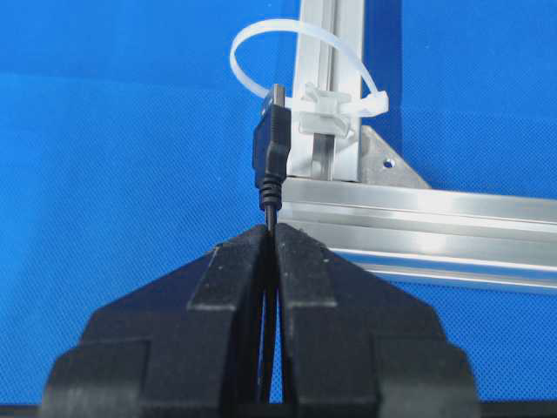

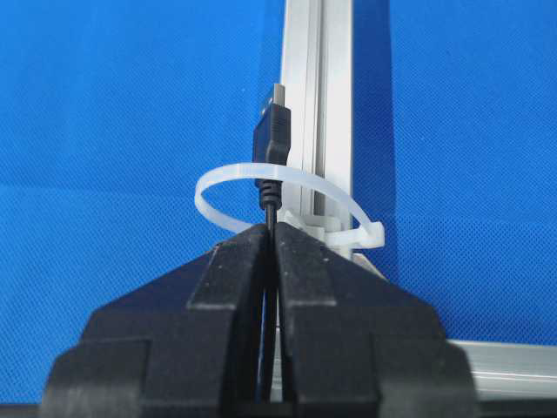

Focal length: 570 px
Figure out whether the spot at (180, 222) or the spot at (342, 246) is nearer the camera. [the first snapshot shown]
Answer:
the spot at (342, 246)
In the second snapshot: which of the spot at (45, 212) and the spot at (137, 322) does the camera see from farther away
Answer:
the spot at (45, 212)
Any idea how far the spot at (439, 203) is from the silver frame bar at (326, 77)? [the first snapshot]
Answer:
7.3 cm
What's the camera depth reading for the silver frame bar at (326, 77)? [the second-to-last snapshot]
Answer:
24.2 cm
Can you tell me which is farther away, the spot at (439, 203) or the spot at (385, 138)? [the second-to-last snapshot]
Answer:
the spot at (385, 138)
